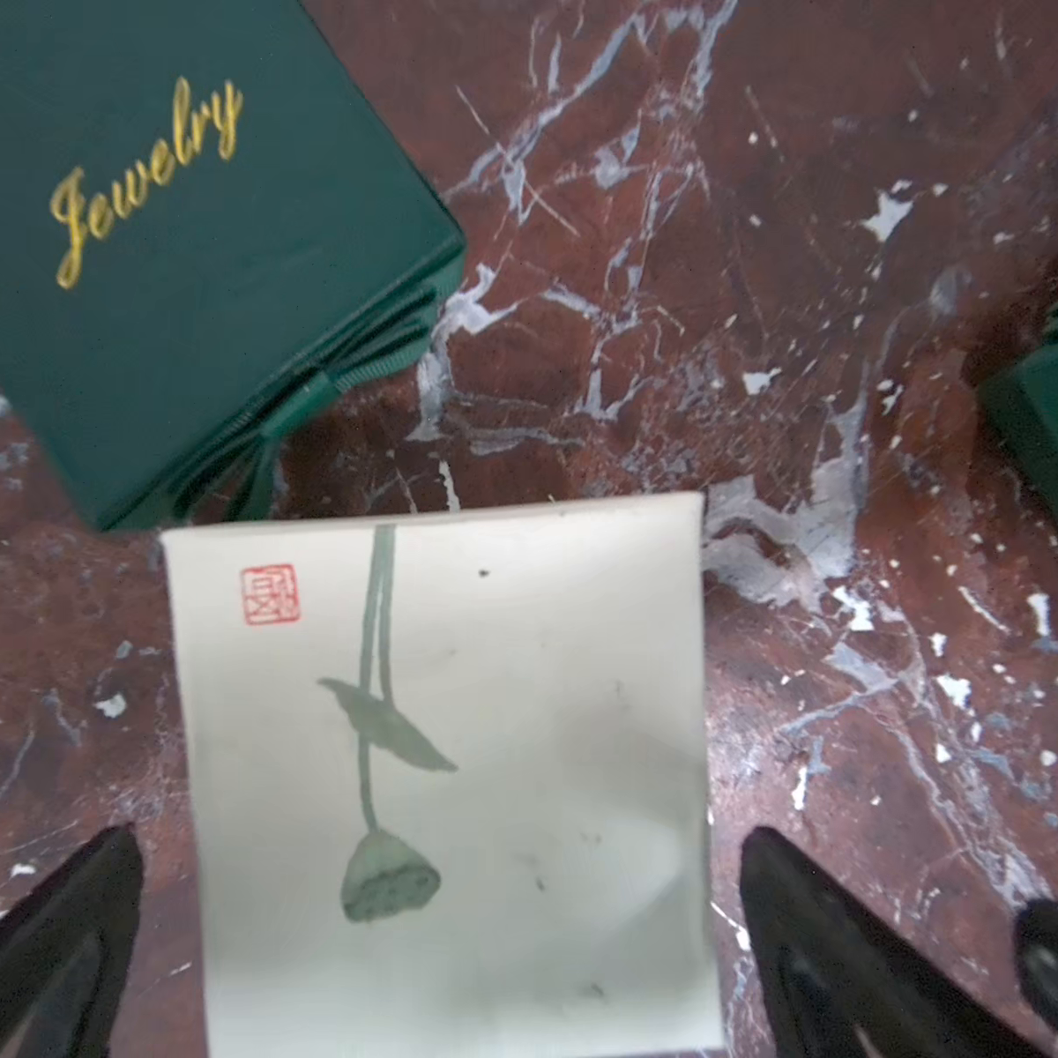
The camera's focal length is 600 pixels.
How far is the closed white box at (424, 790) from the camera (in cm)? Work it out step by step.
Physical size ≈ 8.4 cm
Edges: (192, 807), (707, 770)
Size in the image = √((707 − 192)² + (807 − 770)²) = 516 px
Distance = focal length × physical size / size in the image = 600 × 8.4 / 516 = 9.8 cm
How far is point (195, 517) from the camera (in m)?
0.141
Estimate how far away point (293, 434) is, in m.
0.142
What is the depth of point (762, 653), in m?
0.147
